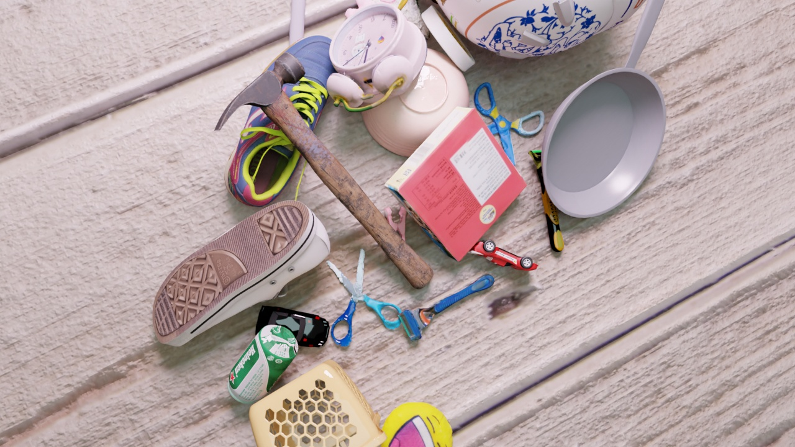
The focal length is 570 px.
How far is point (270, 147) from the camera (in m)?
0.67
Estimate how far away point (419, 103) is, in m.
0.71
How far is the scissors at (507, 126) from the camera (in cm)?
79.6
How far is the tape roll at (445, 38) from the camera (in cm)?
75.3
